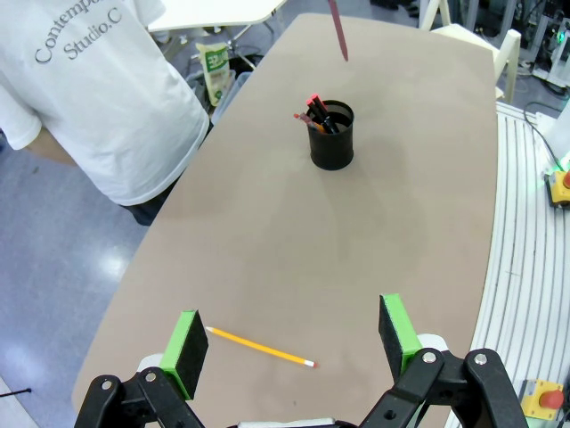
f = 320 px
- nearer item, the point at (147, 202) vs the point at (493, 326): the point at (493, 326)
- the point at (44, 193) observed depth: 211.0 cm
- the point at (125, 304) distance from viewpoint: 53.2 cm
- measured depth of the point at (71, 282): 168.5 cm
